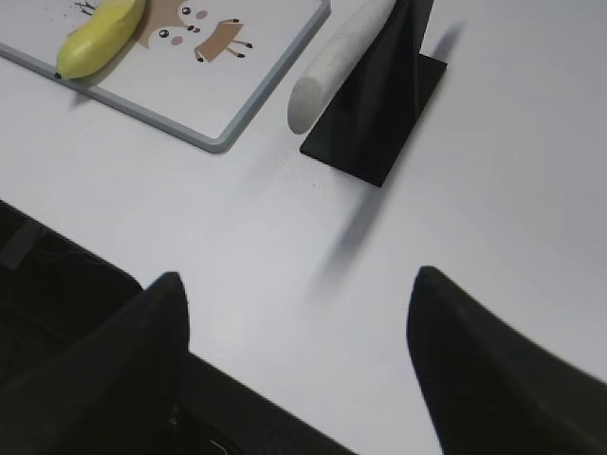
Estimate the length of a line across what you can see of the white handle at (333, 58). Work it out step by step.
True size ≈ 2.1 cm
Endpoints: (321, 50), (351, 71)
Apparent size = √((351 - 321)² + (71 - 50)²) = 37 px
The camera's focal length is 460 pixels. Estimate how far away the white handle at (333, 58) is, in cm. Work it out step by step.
Distance from the camera = focal length × true size / apparent size = 460 × 2.1 / 37 = 26.1 cm
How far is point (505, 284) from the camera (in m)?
0.343
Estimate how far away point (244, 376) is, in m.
0.314
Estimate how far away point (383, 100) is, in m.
0.384
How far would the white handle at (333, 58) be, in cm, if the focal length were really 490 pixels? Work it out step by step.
Distance from the camera = focal length × true size / apparent size = 490 × 2.1 / 37 = 27.8 cm
